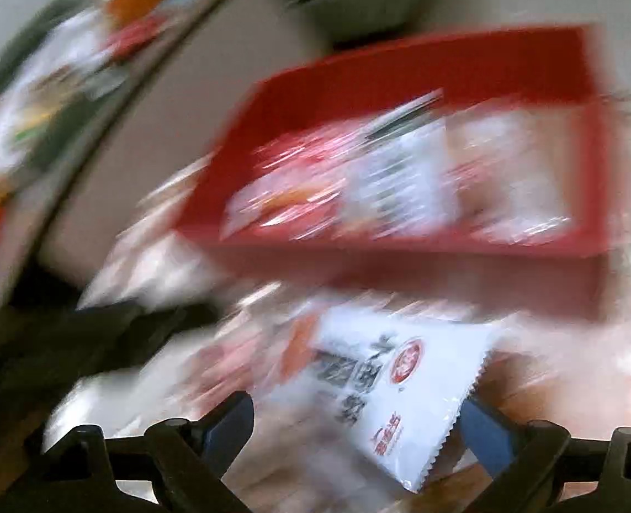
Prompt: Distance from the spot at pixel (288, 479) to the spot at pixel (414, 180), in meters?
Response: 0.178

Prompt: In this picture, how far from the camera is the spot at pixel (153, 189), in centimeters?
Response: 49.6

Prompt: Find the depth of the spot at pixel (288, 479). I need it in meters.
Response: 0.211

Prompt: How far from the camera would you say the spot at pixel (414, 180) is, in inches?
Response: 7.7

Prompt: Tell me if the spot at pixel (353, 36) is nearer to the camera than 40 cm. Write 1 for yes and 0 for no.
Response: 0

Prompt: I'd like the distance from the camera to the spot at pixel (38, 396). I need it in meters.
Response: 0.094

